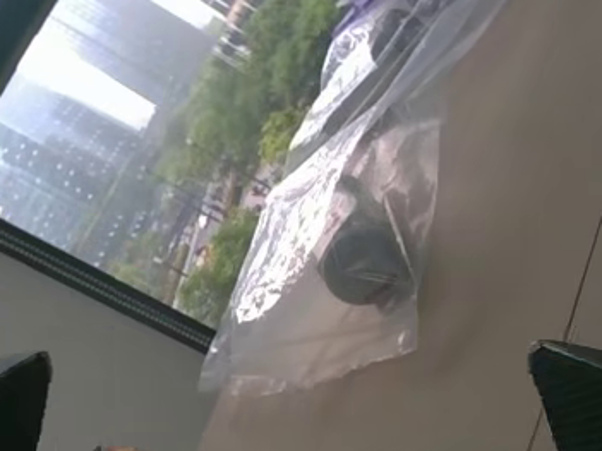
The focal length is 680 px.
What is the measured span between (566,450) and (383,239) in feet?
0.943

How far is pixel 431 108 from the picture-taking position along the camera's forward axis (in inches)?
16.44

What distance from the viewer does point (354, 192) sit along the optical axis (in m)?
0.419

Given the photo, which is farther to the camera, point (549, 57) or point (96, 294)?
point (96, 294)

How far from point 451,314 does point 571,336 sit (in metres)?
0.080

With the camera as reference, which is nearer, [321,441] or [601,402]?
[601,402]

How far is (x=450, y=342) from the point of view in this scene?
315 millimetres

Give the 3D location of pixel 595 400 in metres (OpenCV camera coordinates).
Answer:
(0.037, 0.022, 0.089)

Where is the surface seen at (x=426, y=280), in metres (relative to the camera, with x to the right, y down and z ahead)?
(0.065, 0.030, 0.365)

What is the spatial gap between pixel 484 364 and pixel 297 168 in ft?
1.041

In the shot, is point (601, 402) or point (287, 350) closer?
point (601, 402)

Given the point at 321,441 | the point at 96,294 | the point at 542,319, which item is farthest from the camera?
the point at 96,294

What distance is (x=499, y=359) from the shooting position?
0.278 meters

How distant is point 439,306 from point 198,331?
44.7 centimetres

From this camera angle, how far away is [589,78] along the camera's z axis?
0.340m

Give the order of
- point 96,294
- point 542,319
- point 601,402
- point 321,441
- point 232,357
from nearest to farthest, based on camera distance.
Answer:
point 601,402, point 542,319, point 321,441, point 232,357, point 96,294

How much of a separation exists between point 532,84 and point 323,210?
0.477ft

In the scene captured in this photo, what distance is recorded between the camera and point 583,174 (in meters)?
0.301

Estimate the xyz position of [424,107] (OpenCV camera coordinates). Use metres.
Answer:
(0.071, -0.067, 0.416)

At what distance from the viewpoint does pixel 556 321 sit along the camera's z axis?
262 millimetres

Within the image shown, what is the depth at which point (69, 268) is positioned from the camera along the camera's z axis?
0.712 meters

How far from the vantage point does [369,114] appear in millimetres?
475

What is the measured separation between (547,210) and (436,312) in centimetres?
7.0
